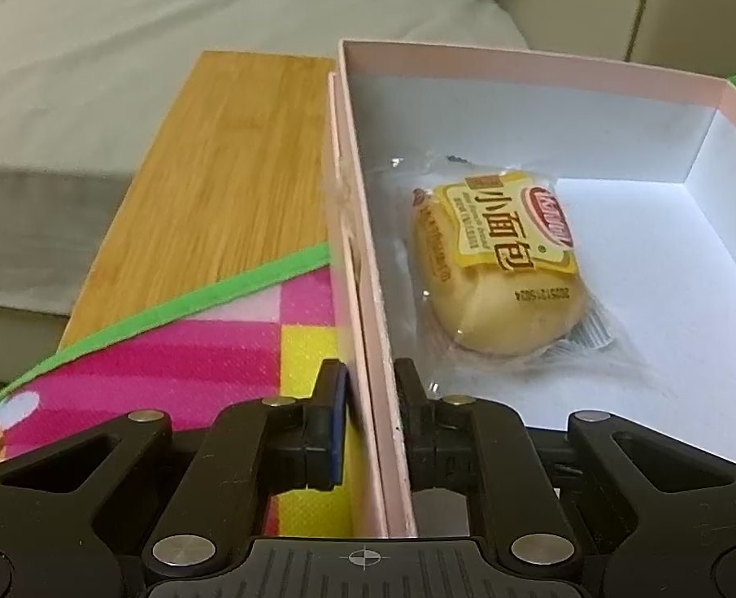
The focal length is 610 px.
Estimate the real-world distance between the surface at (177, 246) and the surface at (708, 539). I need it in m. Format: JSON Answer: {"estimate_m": 0.218}
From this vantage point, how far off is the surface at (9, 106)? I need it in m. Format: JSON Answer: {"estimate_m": 0.430}
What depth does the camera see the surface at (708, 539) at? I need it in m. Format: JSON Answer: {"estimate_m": 0.060}
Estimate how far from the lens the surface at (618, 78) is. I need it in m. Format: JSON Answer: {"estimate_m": 0.235}
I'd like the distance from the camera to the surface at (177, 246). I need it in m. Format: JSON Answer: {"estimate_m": 0.237}
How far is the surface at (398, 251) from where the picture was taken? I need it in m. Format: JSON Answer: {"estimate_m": 0.224}
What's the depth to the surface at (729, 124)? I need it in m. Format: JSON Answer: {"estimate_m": 0.243}
